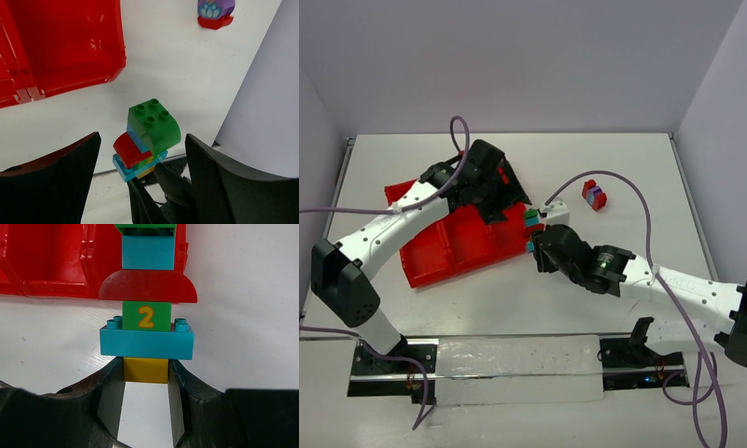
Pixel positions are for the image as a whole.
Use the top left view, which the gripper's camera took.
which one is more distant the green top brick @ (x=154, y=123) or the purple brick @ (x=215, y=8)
Between the green top brick @ (x=154, y=123) and the purple brick @ (x=215, y=8), the object deeper in the scene is the purple brick.

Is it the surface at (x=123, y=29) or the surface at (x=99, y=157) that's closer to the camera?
When the surface at (x=123, y=29) and the surface at (x=99, y=157) are compared by distance to the camera, the closer is the surface at (x=123, y=29).

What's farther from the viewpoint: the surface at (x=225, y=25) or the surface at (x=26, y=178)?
Of the surface at (x=225, y=25) and the surface at (x=26, y=178), the one farther from the camera is the surface at (x=225, y=25).

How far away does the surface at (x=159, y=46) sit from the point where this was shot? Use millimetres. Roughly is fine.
As far as I can tell, the surface at (x=159, y=46) is 353 millimeters from the camera.

